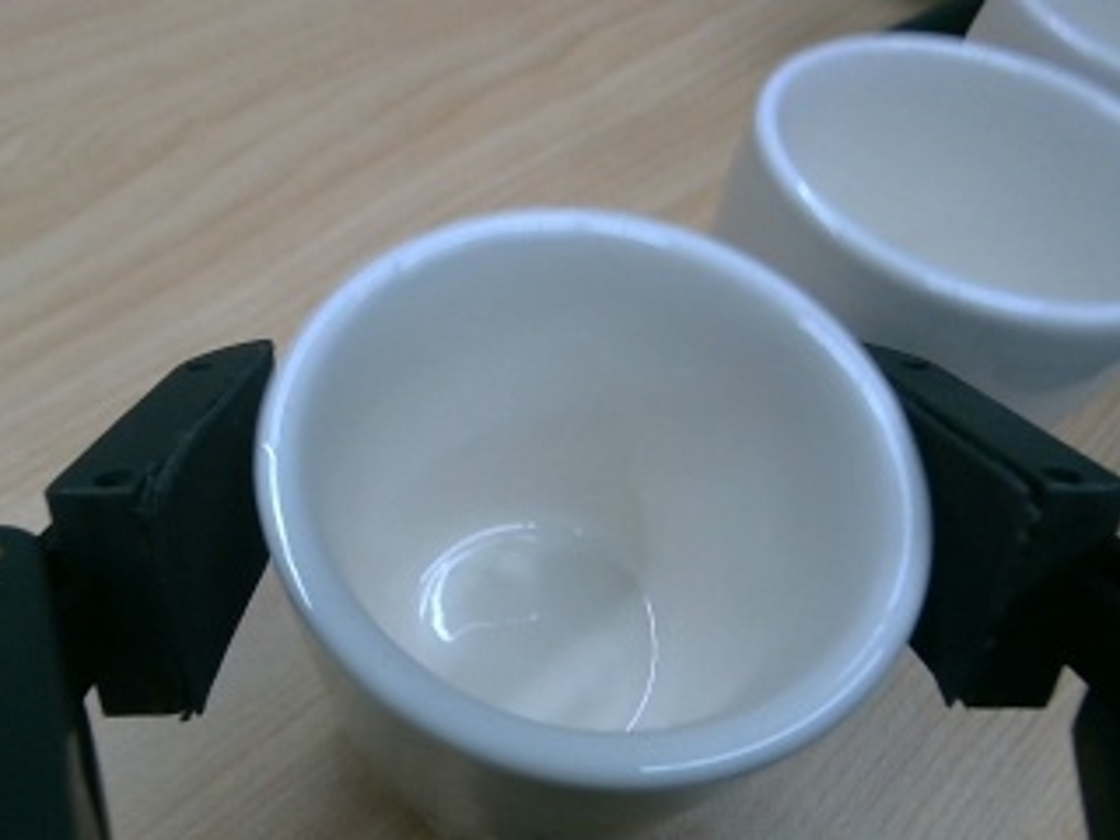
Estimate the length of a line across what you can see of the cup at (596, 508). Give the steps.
Physical size ≈ 6.2 cm
Edge pixels: (470, 223), (718, 783)
Apparent size = √((718 - 470)² + (783 - 223)²) = 612 px
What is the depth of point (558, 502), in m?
0.13
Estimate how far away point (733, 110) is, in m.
0.23
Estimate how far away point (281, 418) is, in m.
0.07
